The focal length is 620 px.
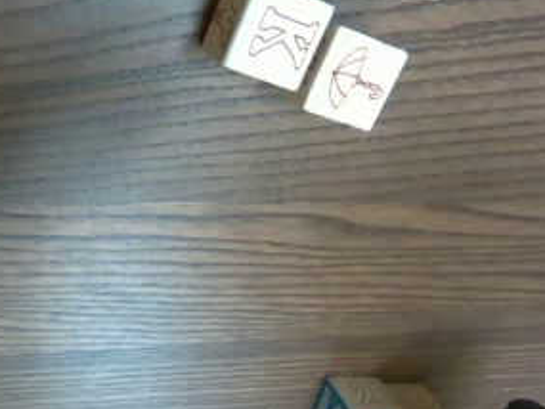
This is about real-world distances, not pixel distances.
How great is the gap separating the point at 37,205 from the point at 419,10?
0.166 m

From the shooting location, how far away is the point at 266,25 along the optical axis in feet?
0.665

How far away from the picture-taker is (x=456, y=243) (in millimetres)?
315

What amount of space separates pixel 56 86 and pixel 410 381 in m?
0.243

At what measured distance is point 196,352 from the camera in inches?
11.41

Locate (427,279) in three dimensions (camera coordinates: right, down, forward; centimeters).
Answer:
(7.3, 3.7, 32.0)

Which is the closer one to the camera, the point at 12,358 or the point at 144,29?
the point at 144,29

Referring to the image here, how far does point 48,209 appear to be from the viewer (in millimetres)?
233

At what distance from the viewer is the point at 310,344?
12.31 inches

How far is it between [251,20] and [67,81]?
0.070 m

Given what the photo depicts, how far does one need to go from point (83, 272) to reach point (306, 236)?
10.0cm

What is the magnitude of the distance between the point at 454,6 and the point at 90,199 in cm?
16.1

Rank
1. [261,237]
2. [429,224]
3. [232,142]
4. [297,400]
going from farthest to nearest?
[297,400] > [429,224] > [261,237] > [232,142]

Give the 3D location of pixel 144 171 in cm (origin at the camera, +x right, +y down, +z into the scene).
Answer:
(-5.1, -1.3, 24.1)

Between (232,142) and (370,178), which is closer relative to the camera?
(232,142)

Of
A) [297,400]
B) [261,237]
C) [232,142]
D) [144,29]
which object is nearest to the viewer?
[144,29]

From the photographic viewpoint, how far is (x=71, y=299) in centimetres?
25.4

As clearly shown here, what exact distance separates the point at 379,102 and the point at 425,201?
0.081 metres

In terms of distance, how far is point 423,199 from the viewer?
0.297m

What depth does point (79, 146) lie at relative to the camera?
227 mm

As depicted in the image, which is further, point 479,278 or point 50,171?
point 479,278

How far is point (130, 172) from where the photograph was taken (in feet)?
0.785

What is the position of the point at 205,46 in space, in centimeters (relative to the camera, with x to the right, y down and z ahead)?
(-2.5, -5.7, 22.3)
